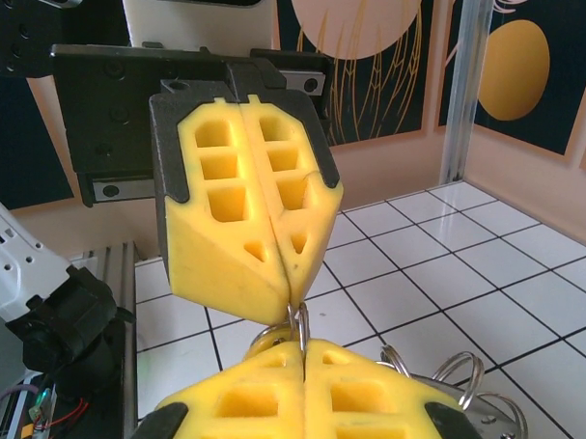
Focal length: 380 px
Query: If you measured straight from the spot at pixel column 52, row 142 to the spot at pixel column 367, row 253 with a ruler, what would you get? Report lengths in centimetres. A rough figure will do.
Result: Roughly 54 cm
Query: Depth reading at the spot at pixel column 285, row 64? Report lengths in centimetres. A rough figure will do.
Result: Roughly 15 cm
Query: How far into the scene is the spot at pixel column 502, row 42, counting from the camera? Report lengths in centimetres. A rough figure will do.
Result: Roughly 72 cm
